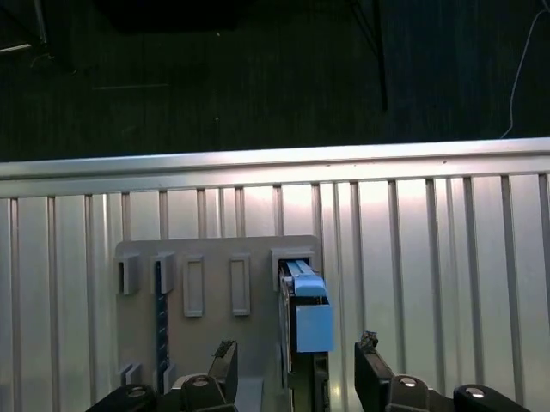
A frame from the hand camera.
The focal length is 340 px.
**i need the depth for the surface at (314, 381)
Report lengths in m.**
0.195 m

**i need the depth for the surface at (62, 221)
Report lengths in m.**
0.351 m

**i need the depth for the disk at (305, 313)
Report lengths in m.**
0.192 m

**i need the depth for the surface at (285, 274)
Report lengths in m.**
0.256 m

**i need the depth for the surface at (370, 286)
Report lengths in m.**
0.349 m

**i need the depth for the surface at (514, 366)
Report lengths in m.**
0.347 m

